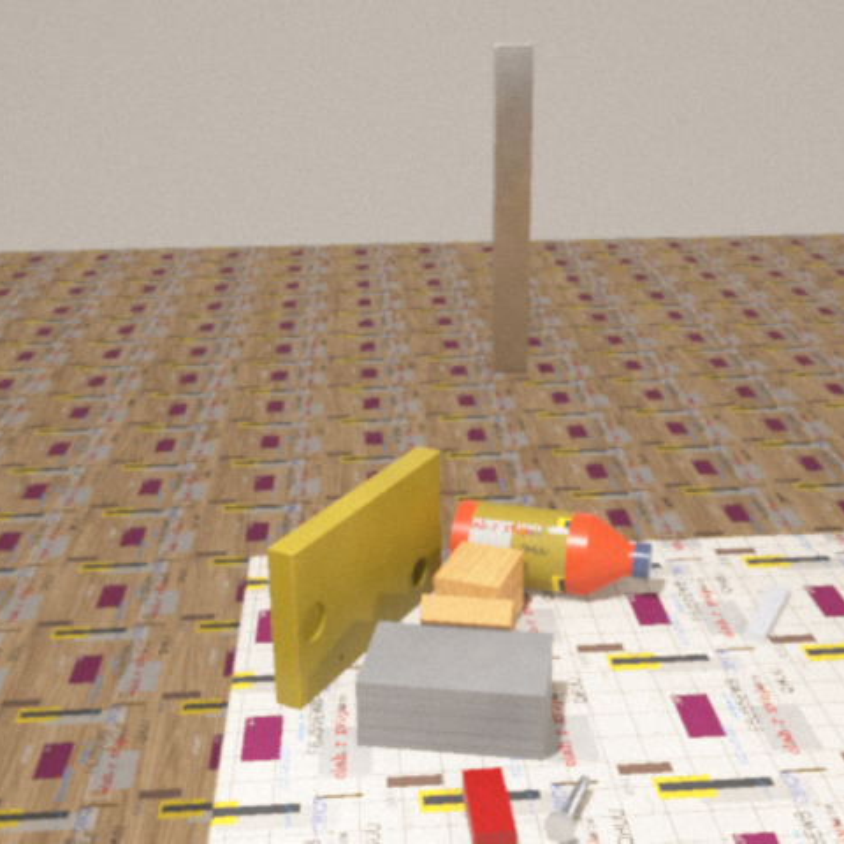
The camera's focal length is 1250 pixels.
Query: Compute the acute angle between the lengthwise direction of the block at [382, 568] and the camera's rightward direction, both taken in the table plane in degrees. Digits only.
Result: 61
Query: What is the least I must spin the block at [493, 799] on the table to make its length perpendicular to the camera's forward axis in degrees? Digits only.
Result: 85
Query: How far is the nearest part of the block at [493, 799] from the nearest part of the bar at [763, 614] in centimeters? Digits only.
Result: 26.7
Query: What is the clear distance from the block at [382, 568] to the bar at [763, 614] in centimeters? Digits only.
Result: 25.1
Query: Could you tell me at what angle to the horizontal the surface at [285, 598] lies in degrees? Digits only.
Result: 90
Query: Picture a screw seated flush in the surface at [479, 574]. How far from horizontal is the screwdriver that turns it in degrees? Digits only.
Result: 90
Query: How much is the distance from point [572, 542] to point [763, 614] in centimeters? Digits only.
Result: 16.1
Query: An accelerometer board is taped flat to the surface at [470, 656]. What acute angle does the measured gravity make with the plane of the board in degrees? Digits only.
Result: 90
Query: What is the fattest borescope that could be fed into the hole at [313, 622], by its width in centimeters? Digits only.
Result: 2.9
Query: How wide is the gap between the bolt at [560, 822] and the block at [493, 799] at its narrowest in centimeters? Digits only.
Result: 1.8
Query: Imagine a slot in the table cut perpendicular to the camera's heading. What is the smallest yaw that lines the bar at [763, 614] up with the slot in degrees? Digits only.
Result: 62
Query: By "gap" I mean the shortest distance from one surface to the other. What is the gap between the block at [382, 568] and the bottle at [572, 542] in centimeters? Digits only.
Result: 1.0
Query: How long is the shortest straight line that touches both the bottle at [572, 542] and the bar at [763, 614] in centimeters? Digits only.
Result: 8.7
